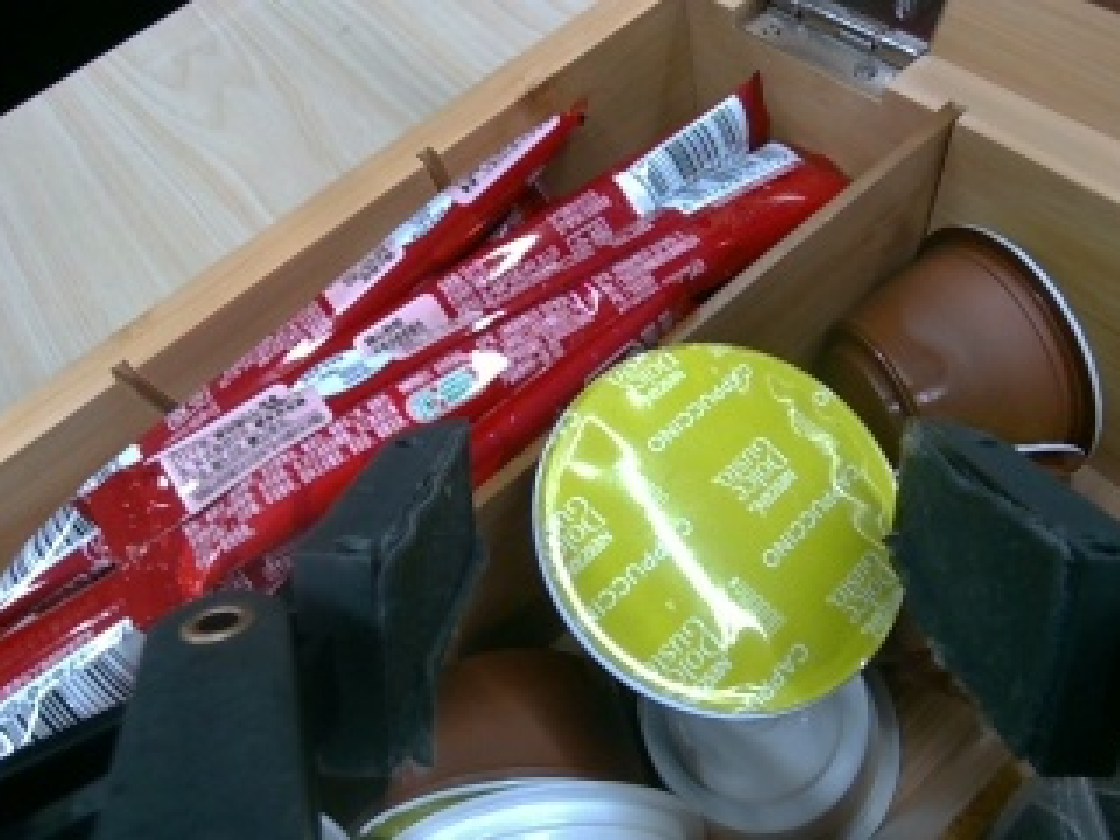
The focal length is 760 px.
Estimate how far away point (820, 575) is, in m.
0.099
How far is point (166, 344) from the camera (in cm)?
13.9
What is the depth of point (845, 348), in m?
0.143
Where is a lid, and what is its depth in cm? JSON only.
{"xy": [715, 498], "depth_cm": 10.4}
